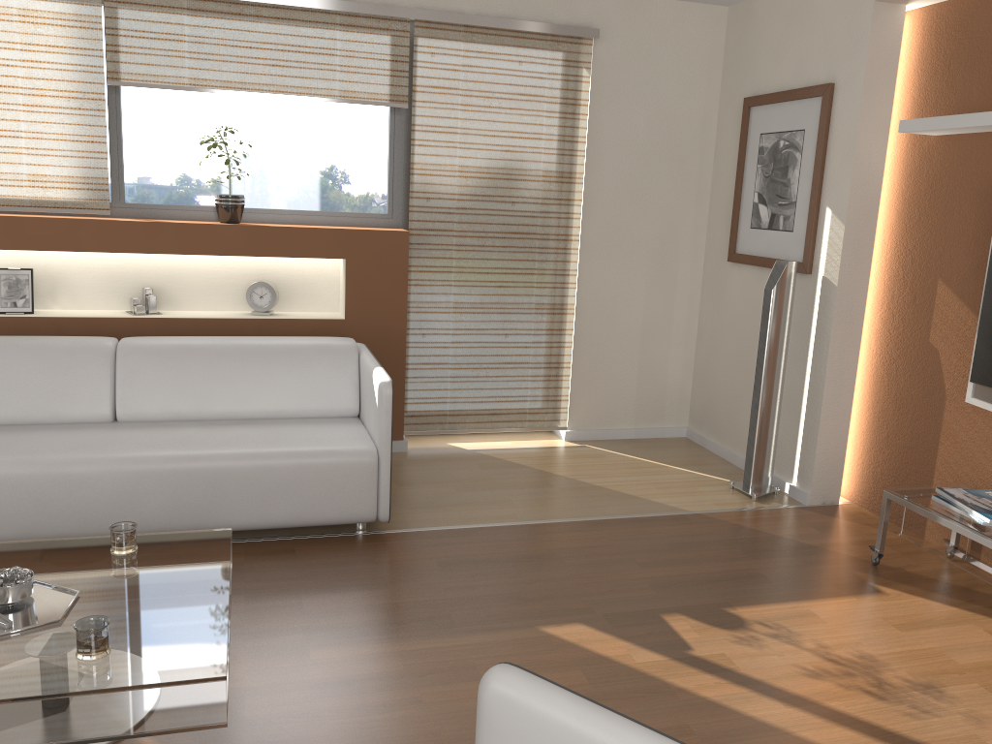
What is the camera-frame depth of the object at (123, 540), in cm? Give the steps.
Opposite edges: (123, 521), (123, 555)
Real size across the line of sight: about 10.3 cm
Apparent size = 555 - 521 = 34 px
Focal length: about 860 px
Depth = focal length * real size / apparent size = 860 * 10.3 / 34 = 260.5 cm
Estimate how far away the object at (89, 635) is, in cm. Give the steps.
Opposite edges: (91, 615), (91, 660)
Real size across the line of sight: about 10.5 cm
Apparent size = 660 - 615 = 45 px
Depth = focal length * real size / apparent size = 860 * 10.5 / 45 = 200.7 cm
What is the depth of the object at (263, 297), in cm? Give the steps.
Opposite edges: (261, 281), (261, 314)
Real size across the line of sight: about 17.4 cm
Apparent size = 314 - 281 = 33 px
Depth = focal length * real size / apparent size = 860 * 17.4 / 33 = 453.5 cm
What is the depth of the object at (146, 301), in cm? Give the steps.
Opposite edges: (128, 312), (159, 312)
Real size across the line of sight: about 15.8 cm
Apparent size = 159 - 128 = 31 px
Depth = focal length * real size / apparent size = 860 * 15.8 / 31 = 438.3 cm
